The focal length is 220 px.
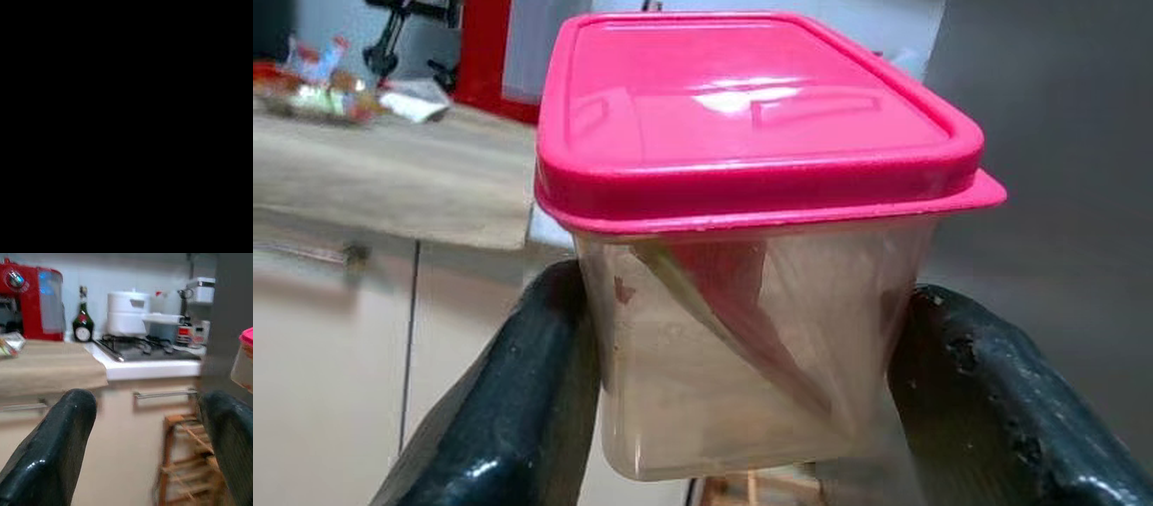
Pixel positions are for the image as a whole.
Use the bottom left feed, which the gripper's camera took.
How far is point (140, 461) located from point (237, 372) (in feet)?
1.655

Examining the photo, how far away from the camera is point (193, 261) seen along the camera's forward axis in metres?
1.127

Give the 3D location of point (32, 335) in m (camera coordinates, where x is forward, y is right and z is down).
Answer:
(0.793, -0.349, -0.163)

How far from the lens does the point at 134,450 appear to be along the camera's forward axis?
2.220 ft

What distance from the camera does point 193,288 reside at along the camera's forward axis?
107.2 centimetres

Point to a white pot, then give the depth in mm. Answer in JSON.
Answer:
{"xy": [129, 311], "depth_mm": 846}

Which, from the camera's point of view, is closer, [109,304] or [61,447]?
[61,447]

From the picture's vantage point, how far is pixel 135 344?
81.3 centimetres

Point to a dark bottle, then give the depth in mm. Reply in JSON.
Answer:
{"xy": [83, 325], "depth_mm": 930}

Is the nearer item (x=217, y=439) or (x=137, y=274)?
(x=217, y=439)

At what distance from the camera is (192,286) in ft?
3.550

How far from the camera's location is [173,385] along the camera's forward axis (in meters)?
0.637

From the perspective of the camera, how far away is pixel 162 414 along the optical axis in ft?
2.178

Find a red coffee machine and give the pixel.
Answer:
[24, 300]

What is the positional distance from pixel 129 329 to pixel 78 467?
81.6 centimetres

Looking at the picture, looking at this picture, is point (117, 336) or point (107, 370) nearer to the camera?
point (107, 370)

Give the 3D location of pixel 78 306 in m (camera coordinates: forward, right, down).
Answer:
(1.015, -0.228, -0.347)

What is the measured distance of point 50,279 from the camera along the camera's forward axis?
2.522ft

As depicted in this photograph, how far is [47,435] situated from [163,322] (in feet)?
2.632

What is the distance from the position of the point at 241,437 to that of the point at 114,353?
0.637m
